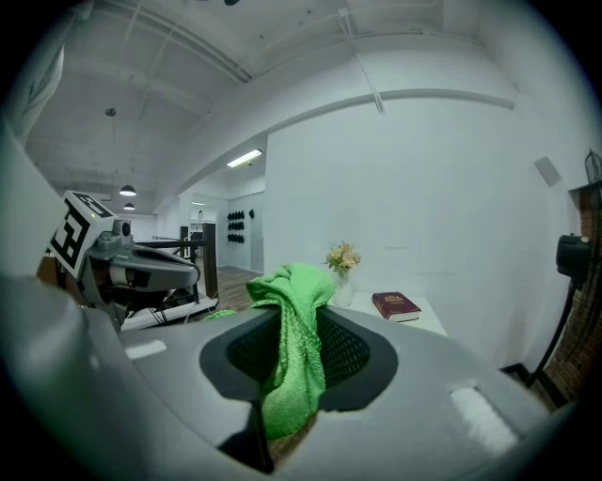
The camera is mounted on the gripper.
[INFO] d(the surface at 403,205, the cloth located at 294,352): 0.90 m
[INFO] the surface at 226,300 depth from viewpoint: 2.19 m
[INFO] the surface at 187,195 ↔ the surface at 266,300 distance: 4.87 m
[INFO] proximity winner the cloth located at 294,352 vs the surface at 234,202: the cloth located at 294,352
[INFO] the surface at 266,300 compared to the surface at 403,205, nearer: the surface at 266,300
[INFO] the surface at 187,195 depth (from camera): 3.43 m
[INFO] the surface at 173,245 distance to camera: 1.40 m
